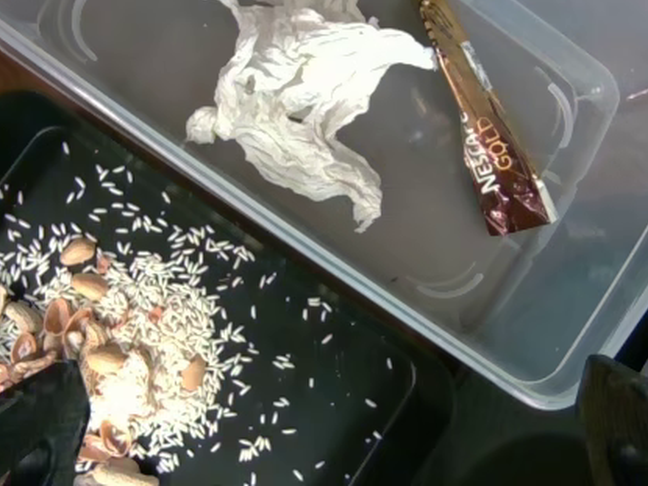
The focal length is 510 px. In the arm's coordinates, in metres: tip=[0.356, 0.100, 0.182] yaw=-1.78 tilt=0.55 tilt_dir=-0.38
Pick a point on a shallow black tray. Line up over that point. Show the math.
Shallow black tray: pixel (3, 160)
Where the gripper would land: (300, 297)
Gap right in the picture ≈ -0.160 m
Gap up in the picture ≈ 0.072 m
Picture right, in the arm's axes = (cos(yaw), sin(yaw)) = (cos(-1.78), sin(-1.78)) = (-0.208, -0.978)
Picture up, in the arm's axes = (-sin(yaw), cos(yaw)) = (0.978, -0.208)
Move = gap right · picture right + gap up · picture up = -0.160 · (-0.208, -0.978) + 0.072 · (0.978, -0.208) = (0.104, 0.142) m
New position = tip + move = (0.356, 0.100) + (0.104, 0.142) = (0.460, 0.242) m
Distance to move = √(0.104² + 0.142²) = 0.176 m
Lined up to begin with (within 0.02 m)? 0.176 ≥ 0.02, so no
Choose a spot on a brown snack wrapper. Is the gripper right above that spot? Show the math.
Brown snack wrapper: pixel (514, 199)
Where the gripper would land: (300, 297)
Gap right in the picture ≈ 0.112 m
Gap up in the picture ≈ 0.054 m
Picture right, in the arm's axes = (cos(yaw), sin(yaw)) = (cos(-1.78), sin(-1.78)) = (-0.208, -0.978)
Picture up, in the arm's axes = (-sin(yaw), cos(yaw)) = (0.978, -0.208)
Move = gap right · picture right + gap up · picture up = 0.112 · (-0.208, -0.978) + 0.054 · (0.978, -0.208) = (0.030, -0.121) m
New position = tip + move = (0.356, 0.100) + (0.030, -0.121) = (0.386, -0.021) m
Distance to move = √(0.030² + (-0.121)²) = 0.125 m
Lined up (within 0.02 m)? 0.125 ≥ 0.02, so no
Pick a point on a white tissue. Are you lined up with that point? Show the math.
White tissue: pixel (302, 72)
Where the gripper would land: (300, 297)
Gap right in the picture ≈ -0.002 m
Gap up in the picture ≈ 0.112 m
Picture right, in the arm's axes = (cos(yaw), sin(yaw)) = (cos(-1.78), sin(-1.78)) = (-0.208, -0.978)
Picture up, in the arm's axes = (-sin(yaw), cos(yaw)) = (0.978, -0.208)
Move = gap right · picture right + gap up · picture up = -0.002 · (-0.208, -0.978) + 0.112 · (0.978, -0.208) = (0.110, -0.021) m
New position = tip + move = (0.356, 0.100) + (0.110, -0.021) = (0.466, 0.079) m
Distance to move = √(0.110² + (-0.021)²) = 0.112 m
Lined up (within 0.02 m)? 0.112 ≥ 0.02, so no
